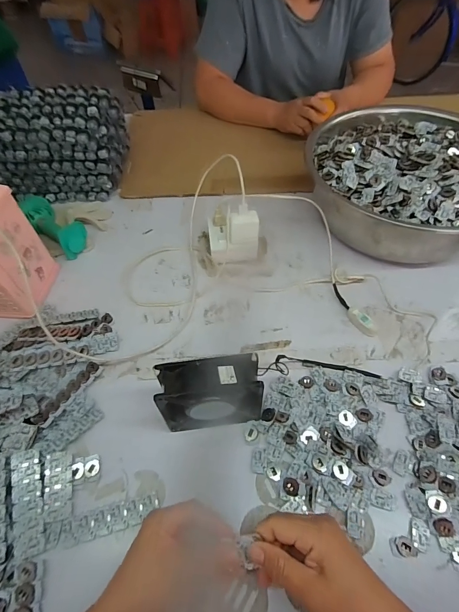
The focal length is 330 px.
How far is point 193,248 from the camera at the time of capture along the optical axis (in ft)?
2.120

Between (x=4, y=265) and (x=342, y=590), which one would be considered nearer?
(x=342, y=590)

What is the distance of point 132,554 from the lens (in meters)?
0.316

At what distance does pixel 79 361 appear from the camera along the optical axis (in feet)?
1.634

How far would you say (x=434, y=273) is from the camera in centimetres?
58.2

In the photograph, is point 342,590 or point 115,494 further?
point 115,494

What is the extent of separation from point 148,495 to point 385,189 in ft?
1.815

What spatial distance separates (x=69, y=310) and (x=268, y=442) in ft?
1.290

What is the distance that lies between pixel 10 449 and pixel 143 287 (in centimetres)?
30.4

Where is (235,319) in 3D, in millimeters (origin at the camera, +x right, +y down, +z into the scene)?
(10, 23, 554)

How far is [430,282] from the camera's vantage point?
0.577m

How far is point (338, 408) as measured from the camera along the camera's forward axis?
0.447 m

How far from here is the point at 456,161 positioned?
53.9 cm

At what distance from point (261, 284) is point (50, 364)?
0.360 m

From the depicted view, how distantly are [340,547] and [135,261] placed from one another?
20.85 inches

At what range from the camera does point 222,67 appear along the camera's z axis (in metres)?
0.941

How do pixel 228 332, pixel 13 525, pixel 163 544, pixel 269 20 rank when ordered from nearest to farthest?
1. pixel 163 544
2. pixel 13 525
3. pixel 228 332
4. pixel 269 20

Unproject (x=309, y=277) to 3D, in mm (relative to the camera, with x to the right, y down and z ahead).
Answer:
(145, -52, 598)

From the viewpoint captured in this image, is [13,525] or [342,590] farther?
[13,525]

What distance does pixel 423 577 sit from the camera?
1.151ft

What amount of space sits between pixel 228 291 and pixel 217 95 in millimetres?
631

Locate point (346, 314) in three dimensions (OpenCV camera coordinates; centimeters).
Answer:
(19.2, 1.5, 54.5)

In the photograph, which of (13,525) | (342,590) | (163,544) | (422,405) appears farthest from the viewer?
(422,405)
